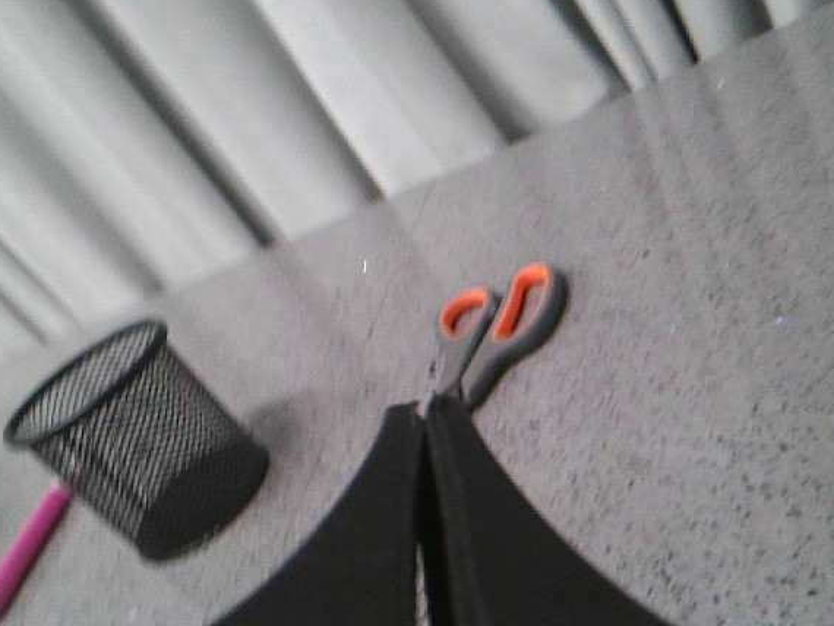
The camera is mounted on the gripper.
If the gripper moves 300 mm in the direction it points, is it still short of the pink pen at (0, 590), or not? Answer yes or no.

No

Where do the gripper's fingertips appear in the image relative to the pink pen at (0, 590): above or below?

Above

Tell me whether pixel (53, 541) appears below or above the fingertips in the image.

Below

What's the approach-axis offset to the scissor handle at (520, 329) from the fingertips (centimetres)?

About 23.8 cm

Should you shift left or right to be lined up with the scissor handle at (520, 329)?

Right

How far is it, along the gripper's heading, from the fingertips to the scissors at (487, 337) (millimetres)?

About 227 mm

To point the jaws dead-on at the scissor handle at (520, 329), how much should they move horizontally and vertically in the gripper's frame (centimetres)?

5.0 cm to the right, 9.5 cm down

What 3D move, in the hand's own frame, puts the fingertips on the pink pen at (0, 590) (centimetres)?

23.8 cm to the left, 24.5 cm down, 21.8 cm forward

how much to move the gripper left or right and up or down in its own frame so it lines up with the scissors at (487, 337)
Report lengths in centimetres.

3.2 cm to the right, 9.3 cm down

